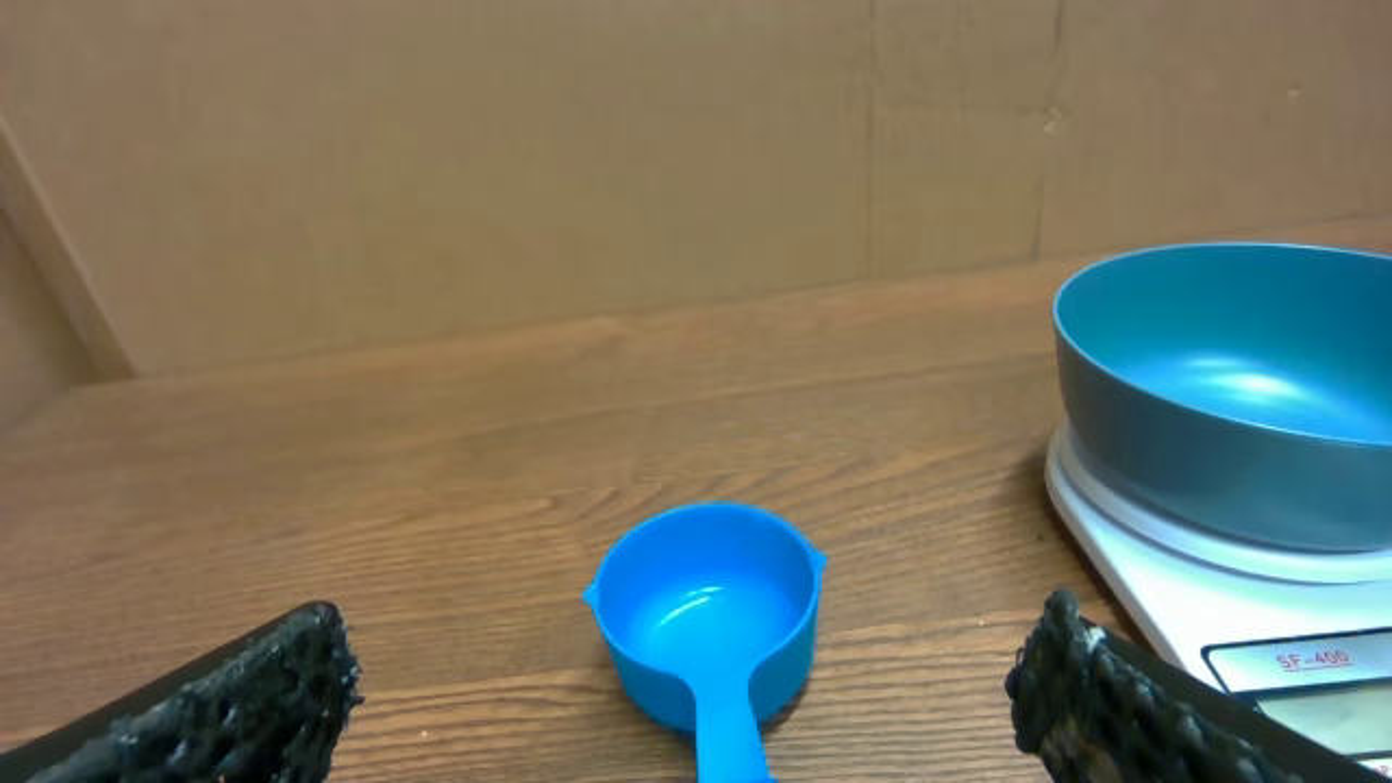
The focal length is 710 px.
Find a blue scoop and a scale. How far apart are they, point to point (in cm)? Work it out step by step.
Blue scoop: pixel (703, 594), depth: about 31.5 cm
Scale: pixel (1269, 618), depth: about 25.4 cm
Gap across the image: about 20.5 cm
Depth gap = 31.5 - 25.4 = 6.1 cm
Distance = sqrt(gap across the image^2 + depth gap^2) = sqrt(20.5^2 + 6.1^2) = 21.4 cm
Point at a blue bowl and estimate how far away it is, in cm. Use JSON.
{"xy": [1225, 338], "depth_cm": 34.8}
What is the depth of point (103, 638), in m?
0.349
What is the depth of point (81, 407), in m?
0.595
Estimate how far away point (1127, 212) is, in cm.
59.9
